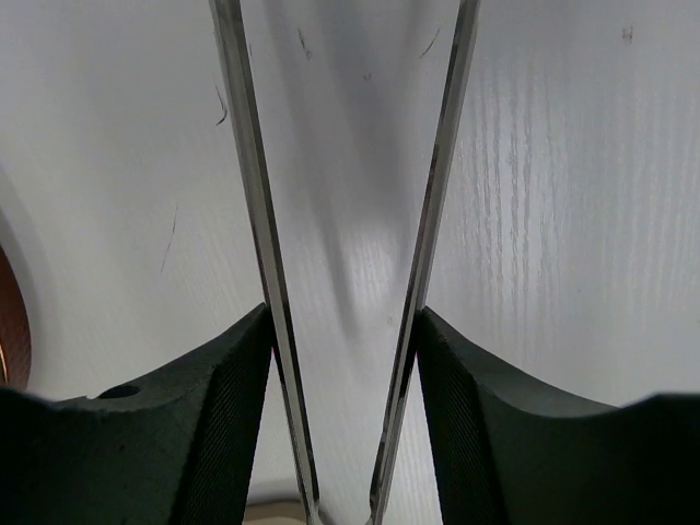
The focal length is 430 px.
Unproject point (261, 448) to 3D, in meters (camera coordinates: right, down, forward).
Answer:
(-0.053, 0.111, 0.253)

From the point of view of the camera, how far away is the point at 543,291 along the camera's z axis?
193mm

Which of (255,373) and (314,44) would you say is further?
(314,44)

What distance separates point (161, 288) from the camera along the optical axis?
0.212 meters

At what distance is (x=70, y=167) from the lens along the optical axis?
0.190 metres

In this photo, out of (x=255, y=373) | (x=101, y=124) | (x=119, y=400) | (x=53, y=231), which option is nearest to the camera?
(x=119, y=400)

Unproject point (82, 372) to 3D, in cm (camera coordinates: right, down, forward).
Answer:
(-15.3, 6.3, 24.2)

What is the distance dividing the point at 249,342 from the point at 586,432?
8.9 cm

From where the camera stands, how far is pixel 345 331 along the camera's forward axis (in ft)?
0.697

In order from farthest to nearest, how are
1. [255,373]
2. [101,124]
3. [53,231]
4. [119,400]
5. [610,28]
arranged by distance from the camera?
[53,231], [101,124], [610,28], [255,373], [119,400]

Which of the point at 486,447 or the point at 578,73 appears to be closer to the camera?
the point at 486,447

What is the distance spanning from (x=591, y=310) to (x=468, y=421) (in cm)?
13.9

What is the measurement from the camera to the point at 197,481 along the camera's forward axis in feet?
0.259

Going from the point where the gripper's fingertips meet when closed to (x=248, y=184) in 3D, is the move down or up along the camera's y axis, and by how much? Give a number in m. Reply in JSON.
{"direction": "up", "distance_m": 0.051}

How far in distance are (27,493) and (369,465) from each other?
23.3 cm

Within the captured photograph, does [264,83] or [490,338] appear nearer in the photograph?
[264,83]

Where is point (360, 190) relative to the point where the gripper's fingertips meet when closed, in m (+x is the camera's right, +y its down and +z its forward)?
(0.006, -0.048, 0.032)

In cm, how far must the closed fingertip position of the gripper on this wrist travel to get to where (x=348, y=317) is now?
6.0

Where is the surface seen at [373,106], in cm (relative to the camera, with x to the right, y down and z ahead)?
(0.8, -6.1, 16.7)

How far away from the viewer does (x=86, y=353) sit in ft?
0.772

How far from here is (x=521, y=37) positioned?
0.152m

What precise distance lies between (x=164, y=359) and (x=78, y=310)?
5.1 centimetres

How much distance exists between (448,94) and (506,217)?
0.056 m

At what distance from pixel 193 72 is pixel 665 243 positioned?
207 millimetres

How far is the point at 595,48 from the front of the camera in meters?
0.152

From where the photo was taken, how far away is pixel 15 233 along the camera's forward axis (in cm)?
20.6

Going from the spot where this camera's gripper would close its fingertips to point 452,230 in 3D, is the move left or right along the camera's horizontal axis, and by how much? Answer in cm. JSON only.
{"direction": "right", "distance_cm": 4.6}
